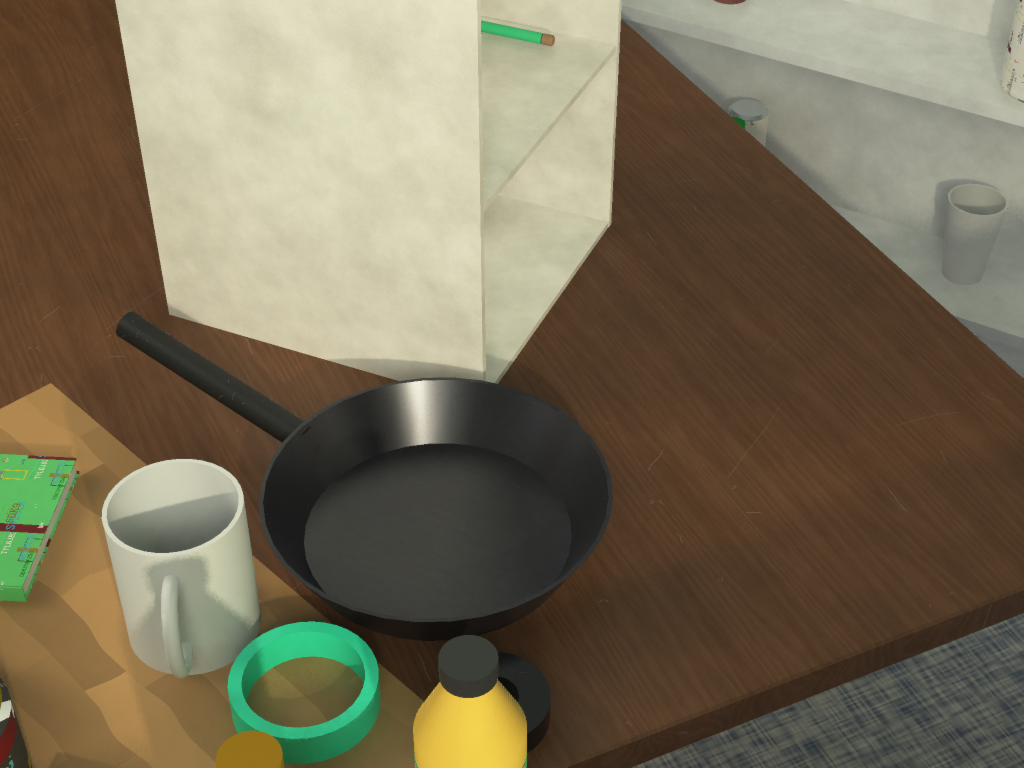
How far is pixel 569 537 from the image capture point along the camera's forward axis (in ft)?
3.645

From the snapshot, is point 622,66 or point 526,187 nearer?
point 526,187

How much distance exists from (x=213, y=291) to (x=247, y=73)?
215 mm

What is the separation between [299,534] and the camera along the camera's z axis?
43.56 inches

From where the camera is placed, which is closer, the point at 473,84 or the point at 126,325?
the point at 473,84

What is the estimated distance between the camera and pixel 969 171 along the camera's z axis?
6.716ft

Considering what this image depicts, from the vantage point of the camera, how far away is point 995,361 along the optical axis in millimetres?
1267

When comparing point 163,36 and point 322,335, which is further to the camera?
point 322,335

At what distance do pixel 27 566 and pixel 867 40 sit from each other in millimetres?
1254

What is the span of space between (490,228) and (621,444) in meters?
0.294

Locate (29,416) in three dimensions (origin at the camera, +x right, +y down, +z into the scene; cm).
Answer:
(-36.6, 2.5, 121.6)

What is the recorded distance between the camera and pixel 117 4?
1.137 m

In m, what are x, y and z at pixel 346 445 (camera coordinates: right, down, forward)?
(-0.120, 0.045, 1.163)

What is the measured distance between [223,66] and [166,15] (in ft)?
0.172

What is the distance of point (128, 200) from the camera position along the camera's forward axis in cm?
144.5

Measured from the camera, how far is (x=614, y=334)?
1.294 m

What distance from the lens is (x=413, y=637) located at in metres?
1.038
